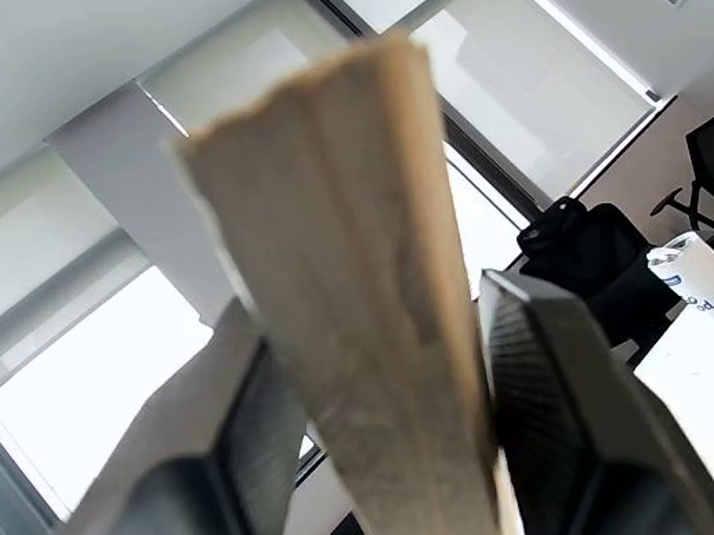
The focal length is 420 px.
Depth reading at the leg at (358, 291) (mm)? Leave out the unit.
62
The leg at (358, 291) from the surface at (384, 367), distance (mm)? Leave out the unit.
13
Checking: how far is the surface at (292, 487) from my camera right now (mm)? Leave out the unit.
78
What's the distance to the surface at (347, 479) from the camera position (mm)? Leave out the unit.
75
What's the straight distance from the surface at (431, 169) over to the surface at (290, 286) (mm)? Leave out the unit.
27
